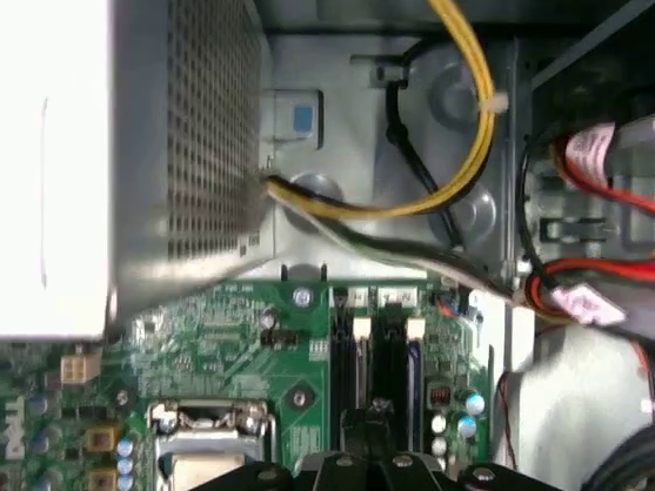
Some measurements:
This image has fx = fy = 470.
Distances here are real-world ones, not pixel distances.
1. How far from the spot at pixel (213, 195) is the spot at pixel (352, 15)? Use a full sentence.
Measured in 3D, the distance from the spot at pixel (352, 15) to the spot at pixel (213, 195) is 4.9in.
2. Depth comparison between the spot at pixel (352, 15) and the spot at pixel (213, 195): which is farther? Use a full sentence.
Between the spot at pixel (352, 15) and the spot at pixel (213, 195), the more distant from the lens is the spot at pixel (352, 15).
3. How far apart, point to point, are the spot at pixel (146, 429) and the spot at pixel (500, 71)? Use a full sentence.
Taking depth into account, the spot at pixel (146, 429) and the spot at pixel (500, 71) are 8.6in apart.
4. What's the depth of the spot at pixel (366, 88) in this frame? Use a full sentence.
The spot at pixel (366, 88) lies at roughly 8.1in from the camera.
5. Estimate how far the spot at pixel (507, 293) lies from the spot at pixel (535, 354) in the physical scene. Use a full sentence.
A string stretched from the spot at pixel (535, 354) to the spot at pixel (507, 293) would measure 1.9in.
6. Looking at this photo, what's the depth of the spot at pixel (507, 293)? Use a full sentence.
The spot at pixel (507, 293) lies at roughly 7.3in from the camera.
